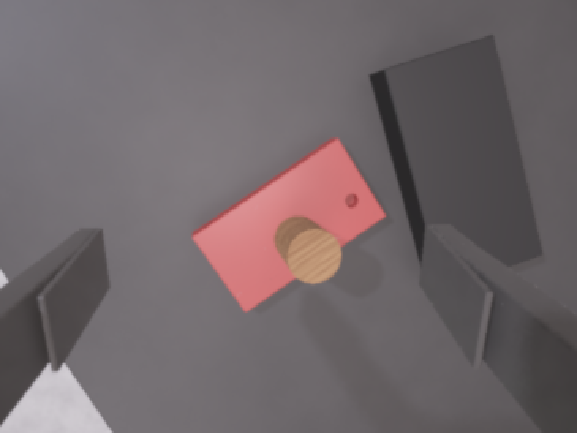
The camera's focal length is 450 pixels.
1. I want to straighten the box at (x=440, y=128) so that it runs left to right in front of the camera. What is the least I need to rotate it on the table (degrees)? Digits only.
73
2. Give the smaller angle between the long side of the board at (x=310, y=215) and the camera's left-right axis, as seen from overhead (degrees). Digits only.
33
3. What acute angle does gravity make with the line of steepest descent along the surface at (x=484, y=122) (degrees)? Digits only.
90
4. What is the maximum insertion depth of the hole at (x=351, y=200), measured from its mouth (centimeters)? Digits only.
0.8
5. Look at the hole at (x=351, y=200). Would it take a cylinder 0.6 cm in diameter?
Yep
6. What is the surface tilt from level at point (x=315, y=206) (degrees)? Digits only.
0
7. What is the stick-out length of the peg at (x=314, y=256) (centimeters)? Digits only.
4.2
